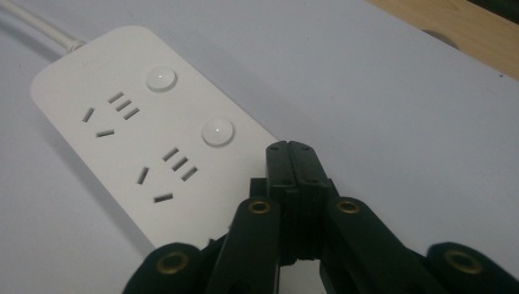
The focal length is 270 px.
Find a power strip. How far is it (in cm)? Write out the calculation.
Pixel: (141, 141)
Edge pixels: (100, 180), (213, 84)
Apparent size = √((213 − 100)² + (180 − 84)²) = 148 px
Physical size ≈ 6.6 cm
Depth = focal length × physical size / apparent size = 270 × 6.6 / 148 = 12.0 cm
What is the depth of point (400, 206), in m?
0.14
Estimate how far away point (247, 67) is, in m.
0.18
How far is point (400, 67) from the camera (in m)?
0.19
